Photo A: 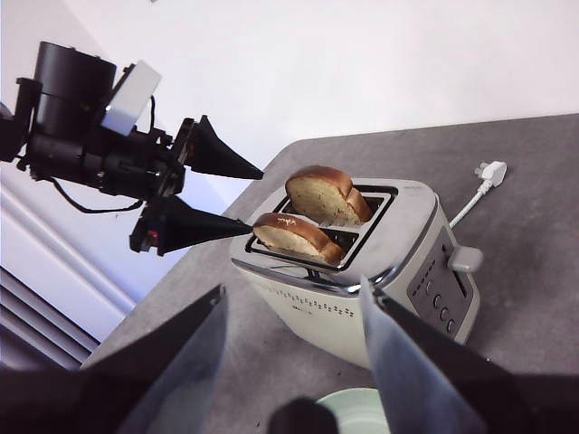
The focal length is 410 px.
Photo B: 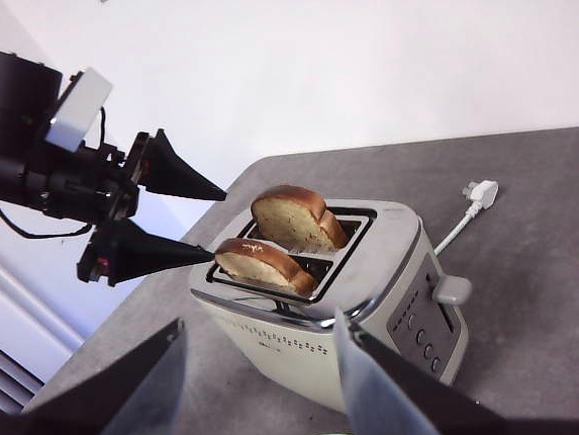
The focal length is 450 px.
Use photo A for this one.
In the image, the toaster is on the right.
